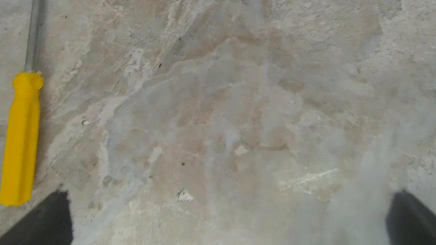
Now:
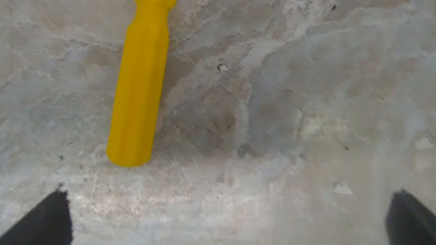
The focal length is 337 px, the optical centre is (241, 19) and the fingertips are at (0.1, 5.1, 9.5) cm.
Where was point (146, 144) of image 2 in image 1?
[25, 189]
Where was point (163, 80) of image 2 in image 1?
[38, 140]
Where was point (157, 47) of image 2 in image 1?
[28, 118]
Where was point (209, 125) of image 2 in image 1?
[80, 166]
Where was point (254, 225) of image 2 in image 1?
[121, 237]
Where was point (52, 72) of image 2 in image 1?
out of view
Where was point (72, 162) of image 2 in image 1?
out of view
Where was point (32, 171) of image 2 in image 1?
out of view
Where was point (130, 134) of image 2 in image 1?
[11, 183]
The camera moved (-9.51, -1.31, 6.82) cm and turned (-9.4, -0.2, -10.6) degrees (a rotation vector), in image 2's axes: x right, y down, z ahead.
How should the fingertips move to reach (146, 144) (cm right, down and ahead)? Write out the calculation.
In image 1: (25, 189)
Lens distortion: small
Without the rotation = (25, 189) rotated by (9.4, 0.2, 10.6) degrees = (18, 86)
Shift in x = 18 - 146 = -128 px
Pixels from centre = 18 - 241 = -223 px
Depth = (focal length * move right - pixels from centre * move ahead) / shift = (337 * (-9.51) - (-223) * 6.82) / (-128) = (-3204.87 - (-1520.86)) / (-128) = -1684.01 / (-128) = 13.2 cm
Right of the camera ~ -3.7 cm
Down from the camera ~ 4.5 cm
Offset = (right, down, depth) - fingertips = (-3.7, 4.5, 13.2) - (0.1, 5.1, 9.5) = (-3.8, -0.6, 3.7) cm
Would closing now pinch that exact spot? no
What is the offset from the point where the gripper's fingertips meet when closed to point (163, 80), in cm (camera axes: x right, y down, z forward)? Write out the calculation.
In image 1: (38, 140)
Lens distortion: small
Without the rotation = (38, 140) rotated by (9.4, 0.2, 10.6) degrees = (33, 44)
Shift in x = 33 - 163 = -130 px
Pixels from centre = 33 - 241 = -208 px
Depth = (focal length * move right - pixels from centre * move ahead) / shift = (337 * (-9.51) - (-208) * 6.82) / (-130) = (-3204.87 - (-1418.56)) / (-130) = -1786.31 / (-130) = 13.7 cm
Right of the camera ~ -3.1 cm
Down from the camera ~ 2.3 cm
Offset = (right, down, depth) - fingertips = (-3.1, 2.3, 13.7) - (0.1, 5.1, 9.5) = (-3.2, -2.8, 4.2) cm
Would closing now pinch that exact spot? no
